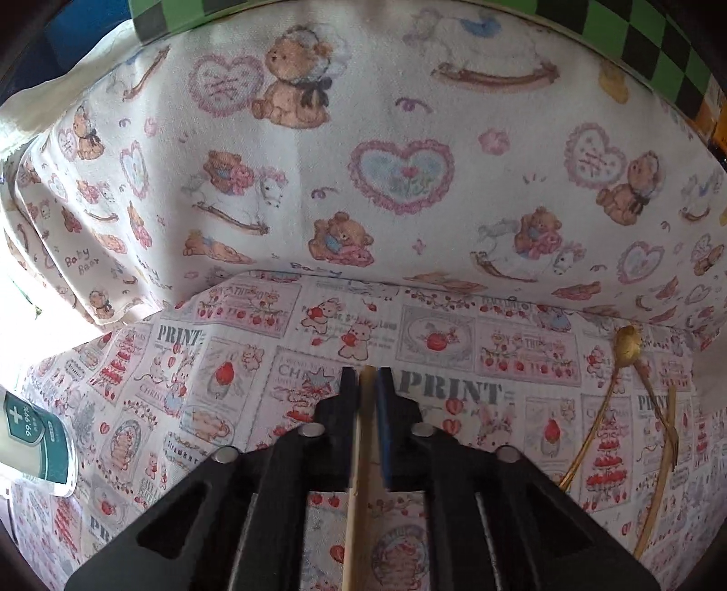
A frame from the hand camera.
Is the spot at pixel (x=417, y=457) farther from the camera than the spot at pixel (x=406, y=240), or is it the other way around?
The spot at pixel (x=406, y=240)

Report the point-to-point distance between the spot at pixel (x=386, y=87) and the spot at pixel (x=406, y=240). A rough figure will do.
Roughly 64 mm

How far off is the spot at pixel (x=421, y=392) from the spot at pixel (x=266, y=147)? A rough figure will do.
Roughly 126 mm

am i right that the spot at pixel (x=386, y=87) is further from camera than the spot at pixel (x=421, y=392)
No

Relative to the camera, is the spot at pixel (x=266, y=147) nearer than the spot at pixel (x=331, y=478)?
No

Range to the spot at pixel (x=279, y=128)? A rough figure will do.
Roughly 81 mm

